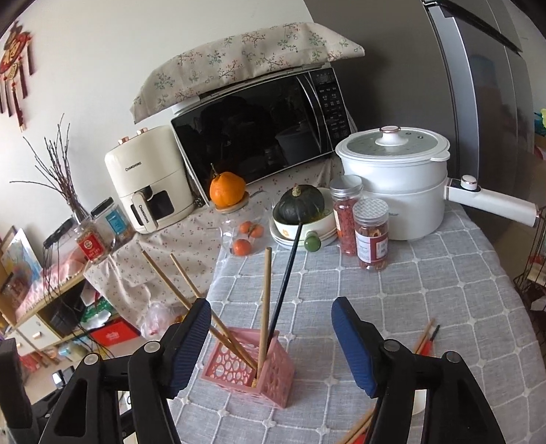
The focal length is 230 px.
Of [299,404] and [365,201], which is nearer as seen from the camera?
[299,404]

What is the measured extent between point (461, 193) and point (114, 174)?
0.840 meters

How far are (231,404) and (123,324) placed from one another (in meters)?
0.821

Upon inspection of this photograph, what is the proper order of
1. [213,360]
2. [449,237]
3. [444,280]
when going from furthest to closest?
[449,237] > [444,280] > [213,360]

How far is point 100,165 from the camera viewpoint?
0.699 metres

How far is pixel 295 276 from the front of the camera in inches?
16.75

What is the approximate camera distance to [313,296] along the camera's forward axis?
0.371 m

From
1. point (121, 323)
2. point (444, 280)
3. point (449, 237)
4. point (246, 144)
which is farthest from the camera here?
point (121, 323)

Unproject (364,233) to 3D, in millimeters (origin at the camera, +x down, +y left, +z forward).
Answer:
(16, -143, 336)

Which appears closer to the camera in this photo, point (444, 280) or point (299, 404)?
point (299, 404)

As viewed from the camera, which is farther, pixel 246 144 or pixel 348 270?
pixel 246 144

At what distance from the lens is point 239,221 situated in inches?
20.22

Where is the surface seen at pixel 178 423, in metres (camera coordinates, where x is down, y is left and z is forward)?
(0.299, 0.145, 0.220)

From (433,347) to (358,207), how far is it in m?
0.242

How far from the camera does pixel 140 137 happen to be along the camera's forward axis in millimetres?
519

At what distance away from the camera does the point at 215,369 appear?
21.7cm

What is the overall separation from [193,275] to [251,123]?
0.491 m

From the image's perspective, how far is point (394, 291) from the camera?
0.319 metres

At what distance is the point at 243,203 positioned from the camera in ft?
1.621

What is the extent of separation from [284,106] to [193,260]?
1.707 ft

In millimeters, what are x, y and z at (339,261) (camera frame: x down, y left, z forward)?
(75, -129, 420)

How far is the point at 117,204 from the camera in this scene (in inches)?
25.36

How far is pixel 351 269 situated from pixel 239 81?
1.581ft
